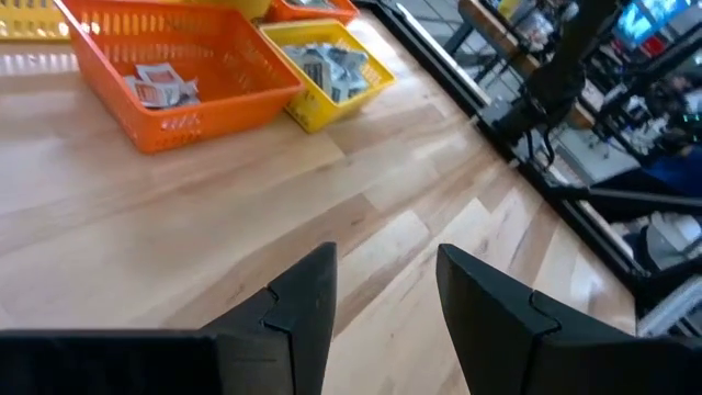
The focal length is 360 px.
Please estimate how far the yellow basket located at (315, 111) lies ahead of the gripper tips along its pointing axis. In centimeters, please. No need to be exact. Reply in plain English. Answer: Looks like 27 centimetres.
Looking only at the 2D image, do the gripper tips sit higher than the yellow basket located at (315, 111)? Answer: No.
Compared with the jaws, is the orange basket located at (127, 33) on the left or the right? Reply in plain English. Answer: Left, judging by the image.
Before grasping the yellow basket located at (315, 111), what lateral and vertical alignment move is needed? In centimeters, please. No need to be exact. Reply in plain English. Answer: Shift 5 centimetres left and 2 centimetres up.
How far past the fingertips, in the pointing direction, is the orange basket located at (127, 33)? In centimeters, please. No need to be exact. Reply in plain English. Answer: Around 21 centimetres to go.
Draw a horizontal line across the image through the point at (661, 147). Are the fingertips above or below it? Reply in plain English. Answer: The fingertips appear below the point at (661, 147) in the image.
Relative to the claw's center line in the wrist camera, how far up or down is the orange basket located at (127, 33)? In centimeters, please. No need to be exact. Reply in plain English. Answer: Move 8 centimetres up.
